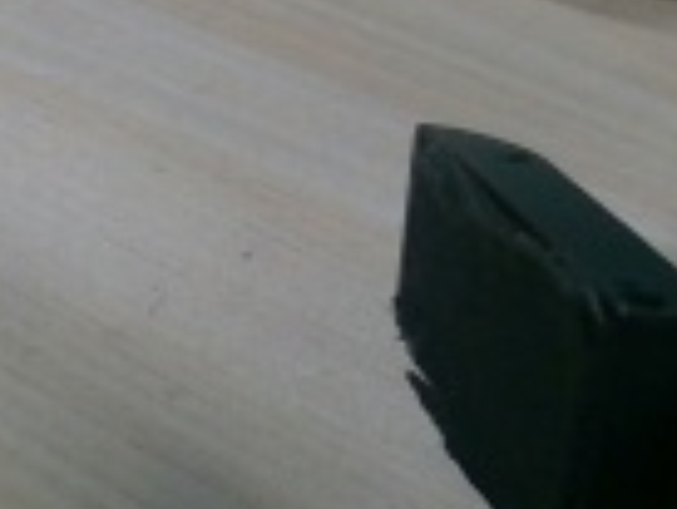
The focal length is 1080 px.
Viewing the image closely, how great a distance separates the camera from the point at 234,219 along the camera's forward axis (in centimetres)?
15.1

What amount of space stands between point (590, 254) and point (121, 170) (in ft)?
0.289

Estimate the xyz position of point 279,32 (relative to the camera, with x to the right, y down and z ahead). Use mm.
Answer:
(-10, -35, 171)

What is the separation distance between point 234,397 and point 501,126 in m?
0.058

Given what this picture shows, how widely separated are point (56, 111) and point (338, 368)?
0.189 feet

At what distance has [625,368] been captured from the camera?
7.7 cm

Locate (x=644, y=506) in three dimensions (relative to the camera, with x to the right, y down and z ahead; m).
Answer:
(0.020, 0.017, 0.081)

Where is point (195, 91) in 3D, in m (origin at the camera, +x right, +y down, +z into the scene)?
(-0.022, -0.025, 0.163)

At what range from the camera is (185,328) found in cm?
14.2

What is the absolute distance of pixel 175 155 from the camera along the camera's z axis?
6.15 inches

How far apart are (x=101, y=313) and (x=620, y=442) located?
0.080 metres

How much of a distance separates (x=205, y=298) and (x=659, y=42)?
8.3cm

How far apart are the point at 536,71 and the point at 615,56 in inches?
0.49

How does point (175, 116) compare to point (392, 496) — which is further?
point (175, 116)

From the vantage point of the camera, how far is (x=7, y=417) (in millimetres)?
132

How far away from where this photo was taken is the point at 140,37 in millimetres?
168

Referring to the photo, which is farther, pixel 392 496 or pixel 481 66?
pixel 481 66

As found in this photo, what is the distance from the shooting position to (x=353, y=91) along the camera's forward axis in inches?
6.52

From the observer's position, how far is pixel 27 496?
127mm

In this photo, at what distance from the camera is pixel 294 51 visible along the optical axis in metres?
0.169

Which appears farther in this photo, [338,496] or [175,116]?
[175,116]
